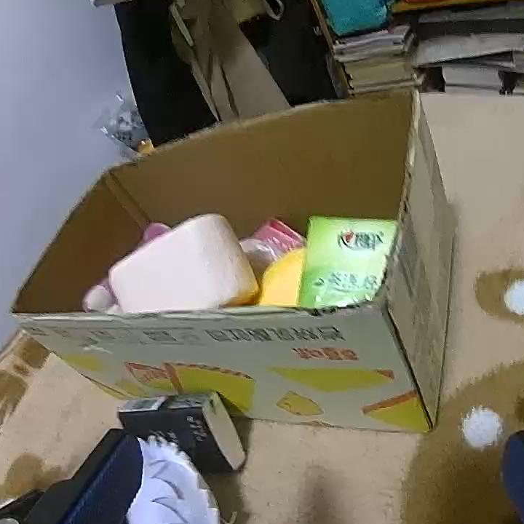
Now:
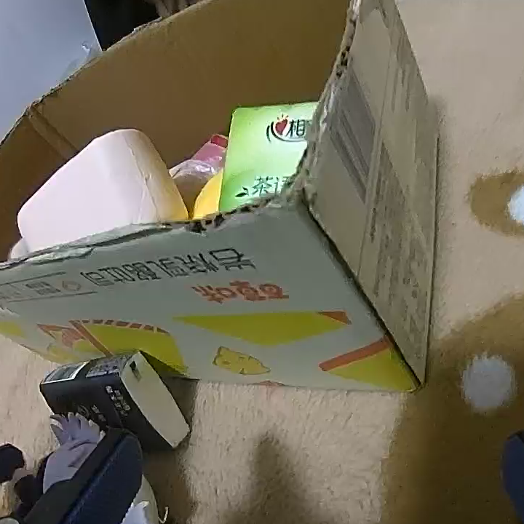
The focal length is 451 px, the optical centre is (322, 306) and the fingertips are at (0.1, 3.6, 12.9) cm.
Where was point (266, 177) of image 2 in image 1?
[337, 273]
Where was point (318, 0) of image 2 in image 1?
[374, 128]
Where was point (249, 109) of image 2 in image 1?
[322, 218]
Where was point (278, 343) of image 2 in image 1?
[338, 390]
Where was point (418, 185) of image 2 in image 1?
[439, 282]
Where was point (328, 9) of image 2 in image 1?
[380, 135]
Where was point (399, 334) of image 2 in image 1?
[424, 389]
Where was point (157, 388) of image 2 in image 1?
[226, 422]
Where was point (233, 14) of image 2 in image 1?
[302, 128]
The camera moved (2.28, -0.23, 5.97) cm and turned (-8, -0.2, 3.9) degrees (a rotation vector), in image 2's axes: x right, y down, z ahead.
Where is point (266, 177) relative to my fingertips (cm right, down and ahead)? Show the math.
Match in image 1: (337, 273)
Lens distortion: small
With the camera's turn undone = (337, 273) rotated by (8, 0.2, -3.9) degrees = (334, 208)
Parallax in x = 334 - 266 = 68 px
Pixels from centre = 334 - 322 = 12 px
Depth = (focal length * move right - pixels from centre * move ahead) / parallax = (451 * 2.28 - 12 * 5.97) / 68 = (1028.28 - 71.64) / 68 = 956.64 / 68 = 14.1 cm
Right of the camera ≈ -1.8 cm
Down from the camera ≈ -4.2 cm
From the fingertips = (right, down, depth) - fingertips = (-1.8, -4.2, 14.1) - (0.1, 3.6, 12.9) = (-1.9, -7.8, 1.2) cm
Would closing now pinch that exact spot? no
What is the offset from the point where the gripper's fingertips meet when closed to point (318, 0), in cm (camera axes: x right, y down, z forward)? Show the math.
Match in image 1: (374, 128)
Lens distortion: too large to triangulate
Estimated depth ≈ 16.1 cm
Right of the camera ≈ -0.2 cm
Down from the camera ≈ -13.2 cm
From the fingertips = (right, down, depth) - fingertips = (-0.2, -13.2, 16.1) - (0.1, 3.6, 12.9) = (-0.3, -16.8, 3.2) cm
Would closing now pinch that exact spot? no
